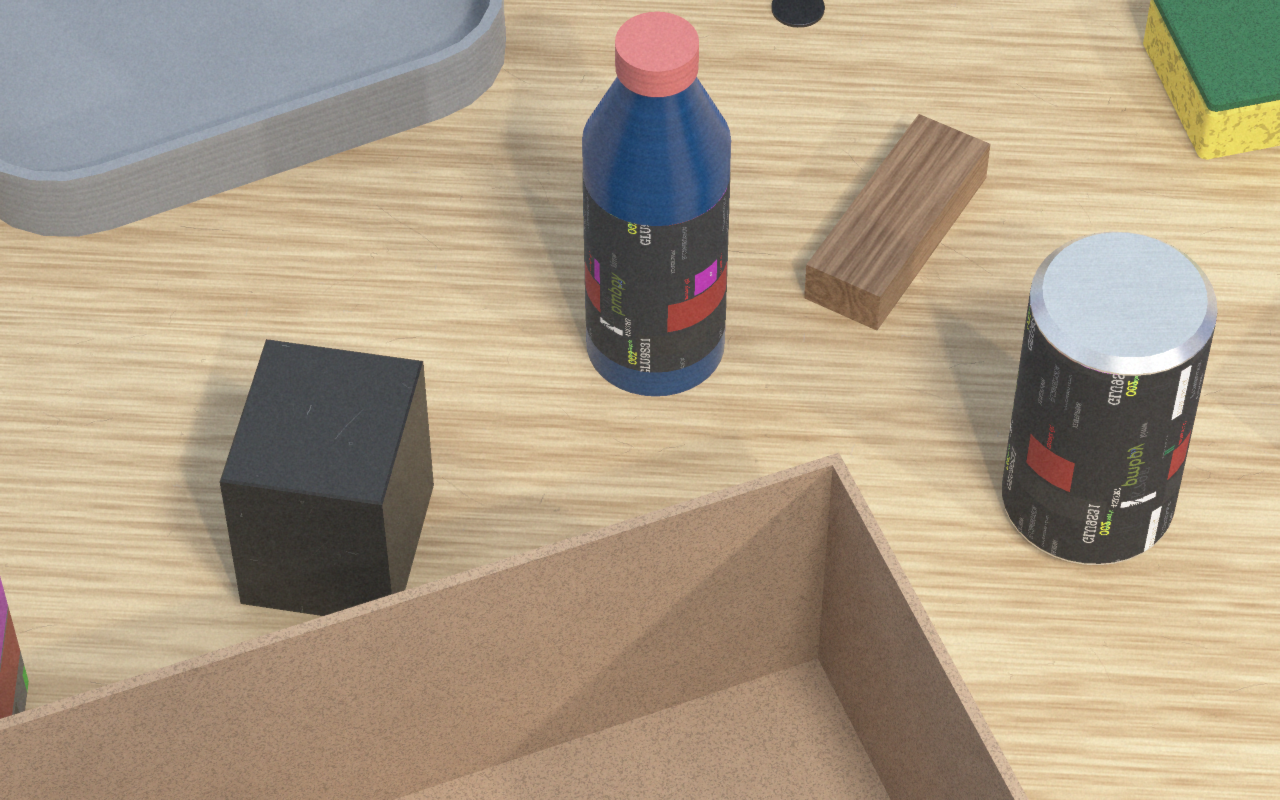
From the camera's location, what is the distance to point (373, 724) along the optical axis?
43.10 inches

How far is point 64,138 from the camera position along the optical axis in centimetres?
133.6

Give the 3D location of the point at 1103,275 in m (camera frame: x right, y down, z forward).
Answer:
(0.164, -0.044, 1.132)

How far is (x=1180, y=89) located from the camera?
1.336m

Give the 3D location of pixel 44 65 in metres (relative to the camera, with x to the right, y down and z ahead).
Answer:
(-0.254, -0.143, 1.362)

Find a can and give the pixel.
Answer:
(1106, 396)

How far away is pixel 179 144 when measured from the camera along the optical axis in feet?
4.239

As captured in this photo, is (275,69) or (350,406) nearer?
(350,406)

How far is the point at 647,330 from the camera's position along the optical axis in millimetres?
1222

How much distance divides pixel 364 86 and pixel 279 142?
42mm

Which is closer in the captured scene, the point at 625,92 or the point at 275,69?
the point at 625,92

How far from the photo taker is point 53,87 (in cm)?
135.4

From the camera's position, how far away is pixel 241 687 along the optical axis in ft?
3.440

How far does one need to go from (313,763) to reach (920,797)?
0.209 m

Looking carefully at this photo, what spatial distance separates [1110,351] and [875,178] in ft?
0.697

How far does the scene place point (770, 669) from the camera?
3.827ft

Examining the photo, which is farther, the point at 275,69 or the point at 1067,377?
the point at 275,69

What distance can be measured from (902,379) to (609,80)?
7.91 inches
